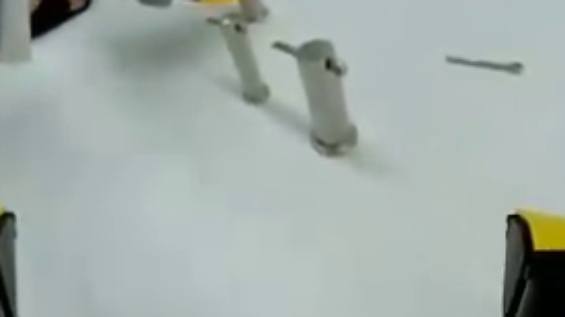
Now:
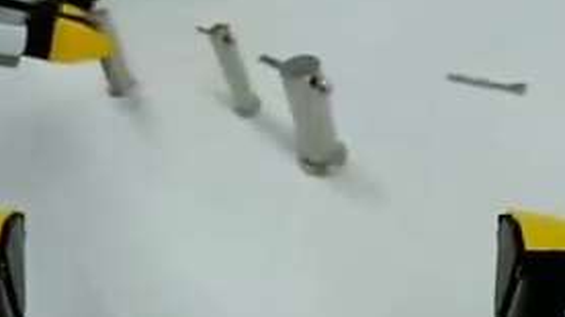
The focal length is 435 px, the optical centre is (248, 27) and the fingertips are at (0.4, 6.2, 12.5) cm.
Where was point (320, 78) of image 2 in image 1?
[335, 61]
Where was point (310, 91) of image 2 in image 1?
[325, 73]
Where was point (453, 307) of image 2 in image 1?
[460, 292]
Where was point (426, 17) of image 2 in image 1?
[424, 2]
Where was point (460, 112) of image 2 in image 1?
[461, 93]
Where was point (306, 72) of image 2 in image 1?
[321, 55]
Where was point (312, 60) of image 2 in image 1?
[325, 44]
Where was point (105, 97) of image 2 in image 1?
[113, 87]
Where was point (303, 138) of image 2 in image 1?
[317, 119]
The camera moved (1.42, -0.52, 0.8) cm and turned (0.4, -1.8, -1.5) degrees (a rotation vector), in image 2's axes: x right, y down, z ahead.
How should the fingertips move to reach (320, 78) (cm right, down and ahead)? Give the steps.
Same point in image 1: (335, 61)
Lens distortion: small
Without the rotation = (335, 61) rotated by (-0.4, 1.8, 1.5) degrees = (348, 67)
Disparity in x = 348 - 320 = 28 px
Pixels from centre = 348 - 248 = 100 px
Depth = (focal length * move right - pixels from centre * move ahead) / disparity = (435 * 1.42 - 100 * 0.8) / 28 = (617.7 - 80) / 28 = 537.7 / 28 = 19.2 cm
Right of the camera = (x - centre x) * depth / focal length = (320 - 248) * 19.2 / 435 = 3.2 cm
Down from the camera = (y - centre y) * depth / focal length = (78 - 27) * 19.2 / 435 = 2.3 cm
From the fingertips = (right, down, depth) - fingertips = (3.2, 2.3, 19.2) - (0.4, 6.2, 12.5) = (2.8, -3.9, 6.7) cm
Between the fingers? no
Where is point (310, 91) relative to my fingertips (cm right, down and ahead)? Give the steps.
Same point in image 1: (325, 73)
Lens distortion: small
Without the rotation = (325, 73) rotated by (-0.4, 1.8, 1.5) degrees = (338, 79)
Disparity in x = 338 - 310 = 28 px
Pixels from centre = 338 - 248 = 90 px
Depth = (focal length * move right - pixels from centre * move ahead) / disparity = (435 * 1.42 - 90 * 0.8) / 28 = (617.7 - 72) / 28 = 545.7 / 28 = 19.5 cm
Right of the camera = (x - centre x) * depth / focal length = (310 - 248) * 19.5 / 435 = 2.8 cm
Down from the camera = (y - centre y) * depth / focal length = (91 - 27) * 19.5 / 435 = 2.9 cm
From the fingertips = (right, down, depth) - fingertips = (2.8, 2.9, 19.5) - (0.4, 6.2, 12.5) = (2.4, -3.3, 7.0) cm
Between the fingers? no
